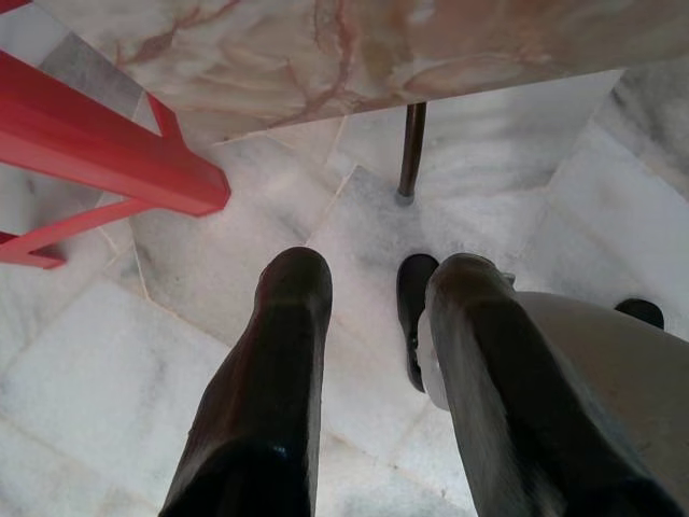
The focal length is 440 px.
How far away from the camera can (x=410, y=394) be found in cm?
63.6

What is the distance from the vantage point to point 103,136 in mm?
420

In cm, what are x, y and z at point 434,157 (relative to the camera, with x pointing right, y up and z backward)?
(12.7, 14.7, -63.7)

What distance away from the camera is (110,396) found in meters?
0.684

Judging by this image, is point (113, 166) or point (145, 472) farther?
point (145, 472)

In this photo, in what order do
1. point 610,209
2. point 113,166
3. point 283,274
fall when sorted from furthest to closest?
1. point 610,209
2. point 113,166
3. point 283,274

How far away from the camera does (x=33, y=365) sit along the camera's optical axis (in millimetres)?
698

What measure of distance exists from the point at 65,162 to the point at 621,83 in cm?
70.5

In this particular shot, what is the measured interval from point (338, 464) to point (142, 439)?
0.311m

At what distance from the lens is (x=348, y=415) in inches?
25.42

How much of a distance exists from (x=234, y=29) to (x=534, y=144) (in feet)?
1.676

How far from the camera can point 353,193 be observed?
647 millimetres

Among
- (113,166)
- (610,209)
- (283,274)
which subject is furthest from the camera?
(610,209)

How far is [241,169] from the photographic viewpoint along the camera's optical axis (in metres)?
0.663

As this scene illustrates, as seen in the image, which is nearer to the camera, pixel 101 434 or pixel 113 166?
pixel 113 166

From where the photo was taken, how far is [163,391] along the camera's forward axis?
67.5cm

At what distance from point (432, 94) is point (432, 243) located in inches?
11.75

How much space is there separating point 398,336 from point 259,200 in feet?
0.953

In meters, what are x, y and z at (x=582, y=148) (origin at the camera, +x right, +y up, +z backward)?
(0.338, 0.158, -0.621)

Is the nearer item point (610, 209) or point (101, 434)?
point (610, 209)

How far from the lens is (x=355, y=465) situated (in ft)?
2.113

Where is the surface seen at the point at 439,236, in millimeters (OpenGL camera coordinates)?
(134, 32, -637)

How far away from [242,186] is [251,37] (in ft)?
1.400
